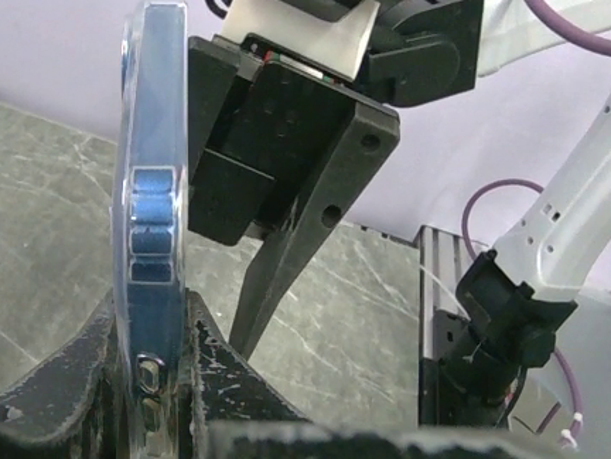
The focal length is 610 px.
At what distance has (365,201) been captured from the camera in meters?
0.90

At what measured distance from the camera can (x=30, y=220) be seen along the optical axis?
65.2 centimetres

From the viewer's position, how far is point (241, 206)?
0.926 feet

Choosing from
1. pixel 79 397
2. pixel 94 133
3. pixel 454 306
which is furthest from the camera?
pixel 94 133

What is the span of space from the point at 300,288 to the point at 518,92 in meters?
0.36

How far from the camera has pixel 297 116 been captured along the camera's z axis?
25.4 centimetres

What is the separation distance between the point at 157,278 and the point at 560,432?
0.64 meters

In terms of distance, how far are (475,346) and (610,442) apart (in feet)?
0.57

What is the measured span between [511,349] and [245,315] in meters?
0.39

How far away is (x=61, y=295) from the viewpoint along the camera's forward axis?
0.58m

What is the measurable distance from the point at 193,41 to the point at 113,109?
2.306ft

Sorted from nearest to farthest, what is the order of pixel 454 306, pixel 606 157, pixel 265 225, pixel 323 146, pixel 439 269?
pixel 323 146 < pixel 265 225 < pixel 606 157 < pixel 454 306 < pixel 439 269

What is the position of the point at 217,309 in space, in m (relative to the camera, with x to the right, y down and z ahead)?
(-0.094, 0.084, 0.635)

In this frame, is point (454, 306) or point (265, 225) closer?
point (265, 225)

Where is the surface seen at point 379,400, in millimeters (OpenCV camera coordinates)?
(67, 163, 609)

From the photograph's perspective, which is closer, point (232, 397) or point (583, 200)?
point (232, 397)

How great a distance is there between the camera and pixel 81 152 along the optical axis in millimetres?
797

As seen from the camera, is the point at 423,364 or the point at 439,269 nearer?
the point at 423,364

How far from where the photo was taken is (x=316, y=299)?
0.70 metres

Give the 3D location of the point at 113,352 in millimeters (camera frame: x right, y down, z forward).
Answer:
(-32, 21, 98)

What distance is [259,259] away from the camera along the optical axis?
27.8 cm

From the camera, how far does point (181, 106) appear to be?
0.10 metres

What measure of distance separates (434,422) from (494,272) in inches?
5.89
